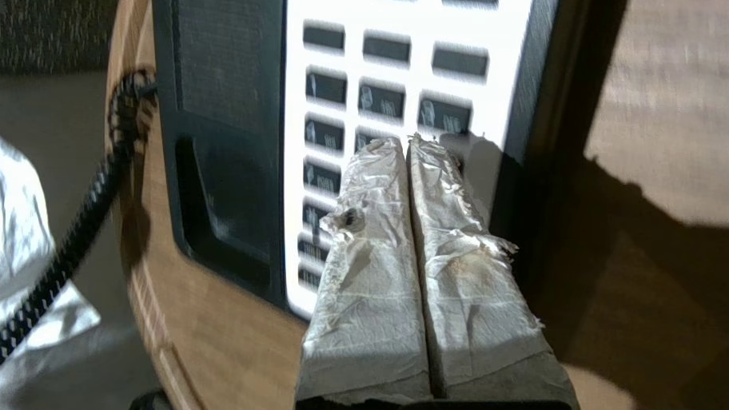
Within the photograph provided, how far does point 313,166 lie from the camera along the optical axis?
16.0cm

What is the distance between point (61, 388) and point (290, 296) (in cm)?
58.4

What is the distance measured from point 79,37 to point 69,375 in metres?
0.405

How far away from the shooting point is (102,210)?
0.949 ft

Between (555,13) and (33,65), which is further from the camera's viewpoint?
(33,65)

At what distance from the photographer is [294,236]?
0.583ft

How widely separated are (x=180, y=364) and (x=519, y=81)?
0.904 feet

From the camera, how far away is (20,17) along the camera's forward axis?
46.4cm

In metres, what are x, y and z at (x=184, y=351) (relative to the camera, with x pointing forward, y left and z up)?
(0.301, 0.107, -0.086)

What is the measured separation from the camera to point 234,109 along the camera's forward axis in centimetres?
17.4

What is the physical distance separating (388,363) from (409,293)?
0.045 ft

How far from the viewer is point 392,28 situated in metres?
0.128

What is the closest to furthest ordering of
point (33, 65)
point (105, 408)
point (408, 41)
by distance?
point (408, 41) < point (33, 65) < point (105, 408)

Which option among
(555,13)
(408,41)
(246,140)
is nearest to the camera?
(555,13)

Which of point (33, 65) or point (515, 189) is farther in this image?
point (33, 65)

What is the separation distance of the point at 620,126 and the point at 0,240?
1.909 ft

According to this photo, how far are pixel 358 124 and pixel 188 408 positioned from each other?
0.794 feet

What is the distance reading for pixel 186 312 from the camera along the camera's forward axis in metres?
0.292

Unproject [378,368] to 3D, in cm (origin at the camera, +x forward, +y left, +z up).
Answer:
(7.4, -0.2, -2.4)

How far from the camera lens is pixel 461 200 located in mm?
104

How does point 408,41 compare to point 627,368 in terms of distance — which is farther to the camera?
point 627,368

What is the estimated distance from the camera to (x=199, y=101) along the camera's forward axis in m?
0.184

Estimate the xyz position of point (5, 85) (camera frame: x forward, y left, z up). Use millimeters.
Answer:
(498, 361, 119)
